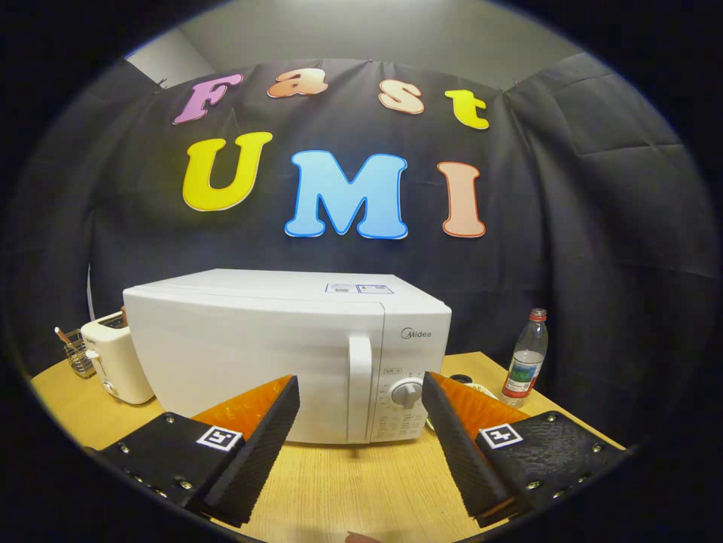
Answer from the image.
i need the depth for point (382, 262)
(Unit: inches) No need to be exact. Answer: 26 in from the camera.
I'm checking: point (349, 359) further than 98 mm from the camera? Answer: yes
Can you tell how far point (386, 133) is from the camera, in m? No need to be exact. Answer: Point (386, 133) sits about 0.68 m away.
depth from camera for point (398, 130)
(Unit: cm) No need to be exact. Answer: That's 69 cm.
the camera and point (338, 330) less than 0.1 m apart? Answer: no
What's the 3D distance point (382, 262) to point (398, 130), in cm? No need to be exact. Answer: They're about 51 cm apart.
